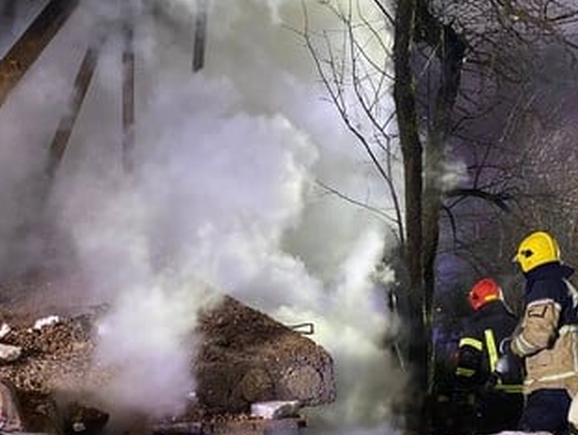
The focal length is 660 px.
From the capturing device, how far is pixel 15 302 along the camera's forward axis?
607 centimetres

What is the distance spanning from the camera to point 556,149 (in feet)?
53.7

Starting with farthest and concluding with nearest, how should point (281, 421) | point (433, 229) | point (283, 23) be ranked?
point (283, 23), point (433, 229), point (281, 421)

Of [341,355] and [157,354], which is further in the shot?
[341,355]

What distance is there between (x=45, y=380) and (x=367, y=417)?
343 cm

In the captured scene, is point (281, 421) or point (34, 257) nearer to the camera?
point (281, 421)

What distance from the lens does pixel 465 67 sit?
312 inches

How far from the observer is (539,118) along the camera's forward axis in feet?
35.7

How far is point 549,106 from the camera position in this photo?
1468cm

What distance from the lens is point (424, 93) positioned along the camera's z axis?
773 cm

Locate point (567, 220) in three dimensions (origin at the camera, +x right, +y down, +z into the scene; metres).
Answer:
(6.55, 0.07, 15.35)

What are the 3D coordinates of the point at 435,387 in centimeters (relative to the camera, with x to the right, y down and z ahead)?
(183, 211, 798)

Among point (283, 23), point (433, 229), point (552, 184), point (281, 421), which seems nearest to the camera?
point (281, 421)

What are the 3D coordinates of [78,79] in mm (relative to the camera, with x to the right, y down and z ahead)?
(-2463, -1595, 8316)

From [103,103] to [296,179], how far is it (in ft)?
8.69

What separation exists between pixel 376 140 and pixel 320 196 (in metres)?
1.95

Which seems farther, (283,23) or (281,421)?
(283,23)

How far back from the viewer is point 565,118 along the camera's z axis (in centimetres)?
1708

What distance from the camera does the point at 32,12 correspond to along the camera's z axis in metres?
8.22

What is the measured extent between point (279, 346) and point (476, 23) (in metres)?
4.58

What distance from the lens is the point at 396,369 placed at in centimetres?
713

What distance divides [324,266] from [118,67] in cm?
371

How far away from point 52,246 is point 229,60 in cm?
370
